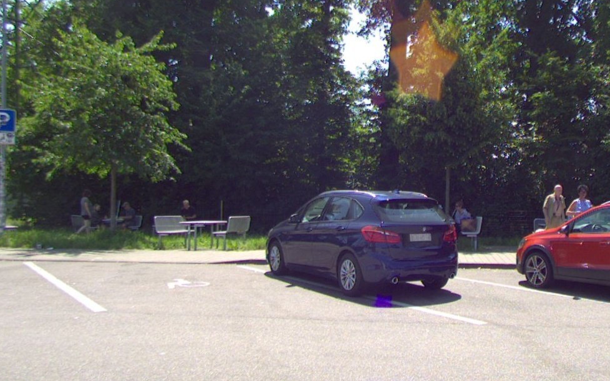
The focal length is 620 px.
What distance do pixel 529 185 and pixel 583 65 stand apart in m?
5.06

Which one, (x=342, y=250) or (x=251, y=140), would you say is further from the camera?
(x=251, y=140)

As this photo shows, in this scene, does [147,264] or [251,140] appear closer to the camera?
[147,264]

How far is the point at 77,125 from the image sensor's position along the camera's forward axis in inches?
720

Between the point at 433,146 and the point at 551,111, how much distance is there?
7982 mm

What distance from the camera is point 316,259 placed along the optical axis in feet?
33.4

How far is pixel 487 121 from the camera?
17.4 meters

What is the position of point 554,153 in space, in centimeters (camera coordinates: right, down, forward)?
(992, -143, 2372)

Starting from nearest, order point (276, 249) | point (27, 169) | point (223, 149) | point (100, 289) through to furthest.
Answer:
point (100, 289), point (276, 249), point (223, 149), point (27, 169)

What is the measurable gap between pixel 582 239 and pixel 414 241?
2.69 m

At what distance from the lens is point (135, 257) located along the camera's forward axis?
14600mm

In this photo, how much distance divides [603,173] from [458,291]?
16.1m

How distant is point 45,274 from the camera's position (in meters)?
12.0

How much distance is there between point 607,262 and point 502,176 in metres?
16.1

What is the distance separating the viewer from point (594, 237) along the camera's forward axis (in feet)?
29.5

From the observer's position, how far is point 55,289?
33.2 feet

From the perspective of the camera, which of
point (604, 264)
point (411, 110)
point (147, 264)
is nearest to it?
point (604, 264)

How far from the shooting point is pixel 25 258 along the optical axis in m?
14.7

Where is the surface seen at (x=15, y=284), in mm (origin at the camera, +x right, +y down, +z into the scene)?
(-4710, 1479, 10809)

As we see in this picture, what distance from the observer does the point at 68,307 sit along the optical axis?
8.34 metres

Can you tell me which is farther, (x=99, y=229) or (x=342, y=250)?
(x=99, y=229)

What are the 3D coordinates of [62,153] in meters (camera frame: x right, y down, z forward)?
(-6.85, -1.02, 18.65)

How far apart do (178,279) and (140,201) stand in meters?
20.6
